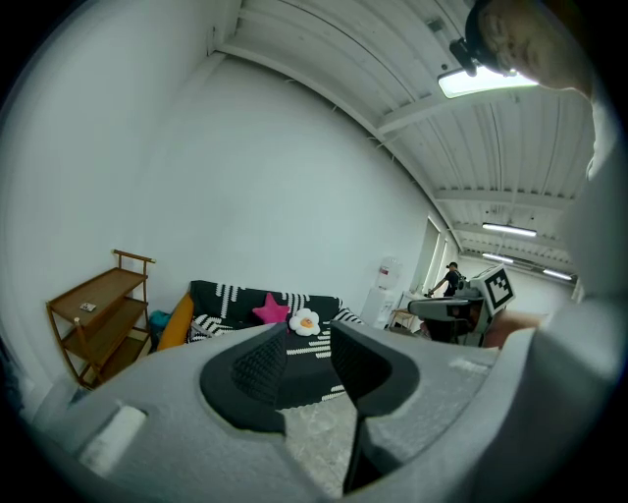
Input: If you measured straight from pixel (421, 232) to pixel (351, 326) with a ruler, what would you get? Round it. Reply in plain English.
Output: Looks like 3.4m.
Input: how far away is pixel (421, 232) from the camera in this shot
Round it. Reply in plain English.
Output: Roughly 2.6m from the viewpoint.
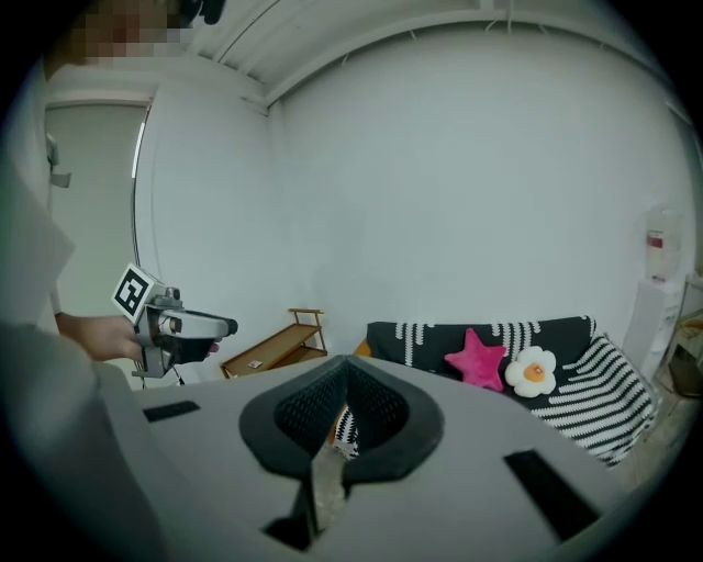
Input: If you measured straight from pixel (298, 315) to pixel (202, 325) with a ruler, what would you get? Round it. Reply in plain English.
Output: Looks like 1.3m.
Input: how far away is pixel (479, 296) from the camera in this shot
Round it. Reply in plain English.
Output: Roughly 0.8m from the viewpoint.
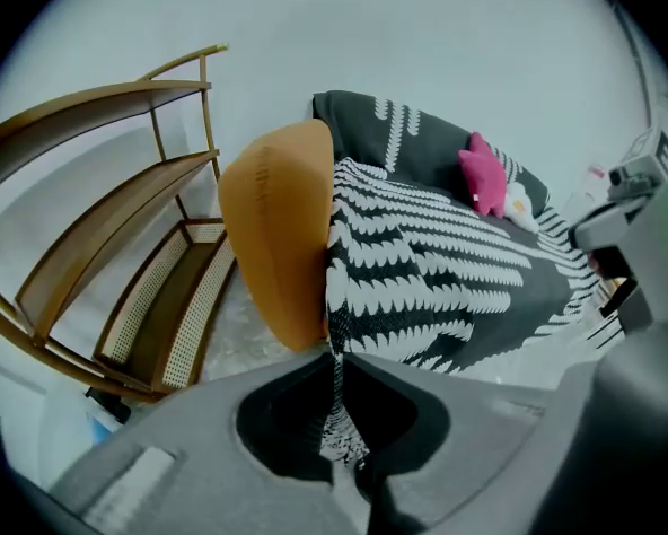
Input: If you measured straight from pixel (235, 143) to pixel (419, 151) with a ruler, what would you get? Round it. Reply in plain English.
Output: Looks like 0.7m.
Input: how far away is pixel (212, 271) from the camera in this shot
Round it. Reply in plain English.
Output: Roughly 0.5m from the viewpoint.
